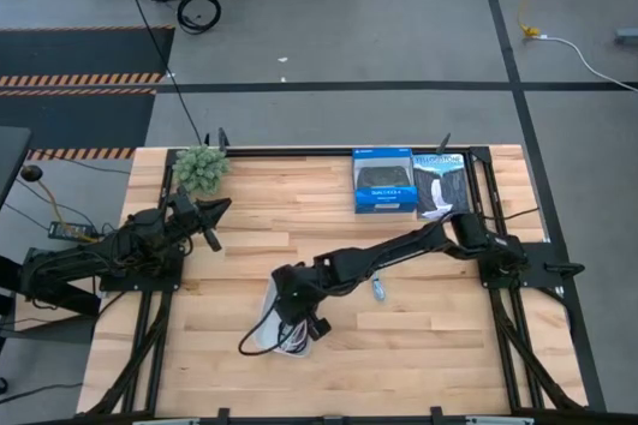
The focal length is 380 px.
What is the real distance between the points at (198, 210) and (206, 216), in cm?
3.4
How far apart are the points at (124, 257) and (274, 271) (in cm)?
32.5
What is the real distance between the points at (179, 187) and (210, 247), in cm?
17.3
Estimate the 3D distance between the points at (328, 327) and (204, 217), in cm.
37.6
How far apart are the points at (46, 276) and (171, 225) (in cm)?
29.3
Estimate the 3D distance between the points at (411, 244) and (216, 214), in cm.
46.9
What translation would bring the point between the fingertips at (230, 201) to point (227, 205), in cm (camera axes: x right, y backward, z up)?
-0.4, 0.9, -1.2
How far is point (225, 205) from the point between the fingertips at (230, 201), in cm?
2.2
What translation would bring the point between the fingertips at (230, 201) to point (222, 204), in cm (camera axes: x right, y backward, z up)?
-1.3, 1.6, -0.9
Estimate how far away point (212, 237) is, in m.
0.850
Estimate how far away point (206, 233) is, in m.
0.854
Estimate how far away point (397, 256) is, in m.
0.710
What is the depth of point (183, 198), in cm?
84.1
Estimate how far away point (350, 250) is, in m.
0.747
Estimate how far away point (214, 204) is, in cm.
91.6
